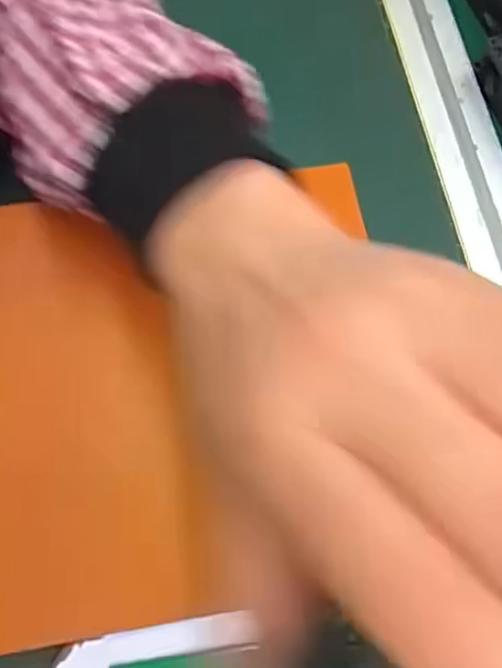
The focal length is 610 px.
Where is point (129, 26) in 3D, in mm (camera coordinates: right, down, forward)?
(-46, -117, 215)

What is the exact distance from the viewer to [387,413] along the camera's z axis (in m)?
0.11

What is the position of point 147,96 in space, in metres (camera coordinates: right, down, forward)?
(-0.035, -0.081, 0.196)

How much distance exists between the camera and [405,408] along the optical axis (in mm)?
112

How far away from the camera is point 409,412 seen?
4.39 inches

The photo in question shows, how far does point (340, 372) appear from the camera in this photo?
0.12m

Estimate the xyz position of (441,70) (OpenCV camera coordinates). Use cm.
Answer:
(12.2, -17.4, 39.5)

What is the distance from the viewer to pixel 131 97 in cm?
19.6

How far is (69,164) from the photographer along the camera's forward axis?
20.9 cm

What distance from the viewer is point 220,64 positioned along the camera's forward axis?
8.18 inches

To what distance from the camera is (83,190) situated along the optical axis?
0.695 feet

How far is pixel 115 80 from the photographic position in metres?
0.20
